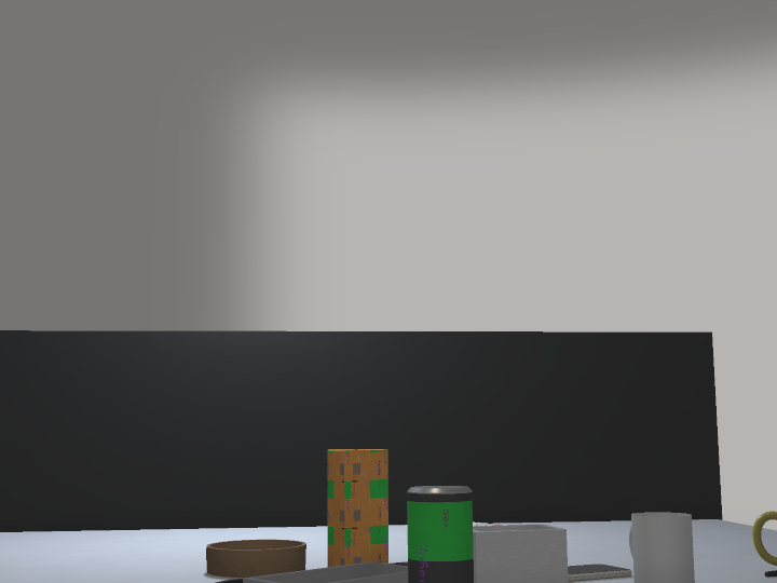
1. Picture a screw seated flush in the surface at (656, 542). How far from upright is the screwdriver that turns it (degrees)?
90
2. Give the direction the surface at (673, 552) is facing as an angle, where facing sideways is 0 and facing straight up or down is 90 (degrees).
0
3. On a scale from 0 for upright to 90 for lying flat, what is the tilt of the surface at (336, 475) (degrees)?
0
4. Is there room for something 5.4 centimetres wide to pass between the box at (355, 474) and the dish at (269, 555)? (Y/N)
N.
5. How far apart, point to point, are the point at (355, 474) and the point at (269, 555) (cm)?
14.8
